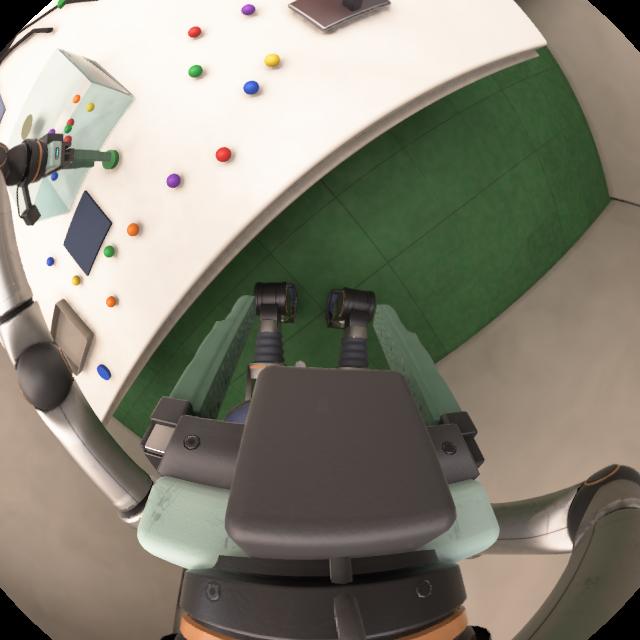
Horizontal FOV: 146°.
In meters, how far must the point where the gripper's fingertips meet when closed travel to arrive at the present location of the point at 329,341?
1.214

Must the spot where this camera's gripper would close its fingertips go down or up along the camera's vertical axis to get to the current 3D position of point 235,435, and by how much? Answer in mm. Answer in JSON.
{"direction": "down", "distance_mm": 35}

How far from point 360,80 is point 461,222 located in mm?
1035

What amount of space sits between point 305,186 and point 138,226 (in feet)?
1.071

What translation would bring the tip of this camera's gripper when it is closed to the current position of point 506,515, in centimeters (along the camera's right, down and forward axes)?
(22.2, 23.6, 0.4)

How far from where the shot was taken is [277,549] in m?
0.021

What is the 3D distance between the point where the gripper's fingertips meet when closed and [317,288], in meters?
1.071

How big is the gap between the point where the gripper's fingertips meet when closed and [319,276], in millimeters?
1052

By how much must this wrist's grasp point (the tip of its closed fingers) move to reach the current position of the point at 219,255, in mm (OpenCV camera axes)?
(-179, -111, 252)

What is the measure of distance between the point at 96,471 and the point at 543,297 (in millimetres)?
1932

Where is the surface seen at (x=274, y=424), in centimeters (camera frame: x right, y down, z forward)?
(-0.7, 1.6, 3.7)

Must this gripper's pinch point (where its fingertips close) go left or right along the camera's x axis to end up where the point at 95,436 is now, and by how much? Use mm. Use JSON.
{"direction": "left", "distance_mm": 281}

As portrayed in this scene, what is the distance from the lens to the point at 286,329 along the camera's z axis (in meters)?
1.334

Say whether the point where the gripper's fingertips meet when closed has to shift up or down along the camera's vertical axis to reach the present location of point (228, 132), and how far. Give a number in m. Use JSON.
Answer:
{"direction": "up", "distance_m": 0.299}

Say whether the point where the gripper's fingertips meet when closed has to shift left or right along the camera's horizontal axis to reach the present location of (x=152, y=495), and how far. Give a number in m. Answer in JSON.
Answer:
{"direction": "left", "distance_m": 0.034}

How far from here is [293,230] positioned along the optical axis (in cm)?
109.3

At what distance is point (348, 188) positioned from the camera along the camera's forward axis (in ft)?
3.304

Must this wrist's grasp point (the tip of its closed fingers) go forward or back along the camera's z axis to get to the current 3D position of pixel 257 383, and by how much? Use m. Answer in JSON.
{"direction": "back", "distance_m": 0.123}

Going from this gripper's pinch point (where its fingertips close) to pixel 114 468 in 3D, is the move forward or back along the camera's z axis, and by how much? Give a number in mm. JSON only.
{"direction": "forward", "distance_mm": 39}

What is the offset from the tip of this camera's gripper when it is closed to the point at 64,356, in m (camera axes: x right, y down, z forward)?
(-0.320, 0.052, 0.029)
